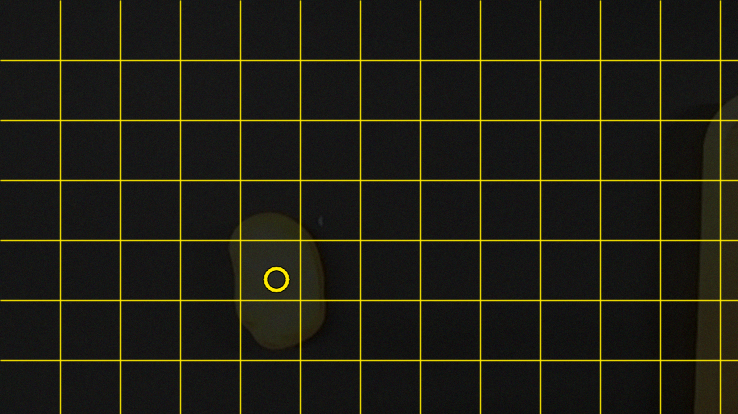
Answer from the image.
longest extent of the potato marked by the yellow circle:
9.6 cm
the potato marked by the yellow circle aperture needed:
6.1 cm
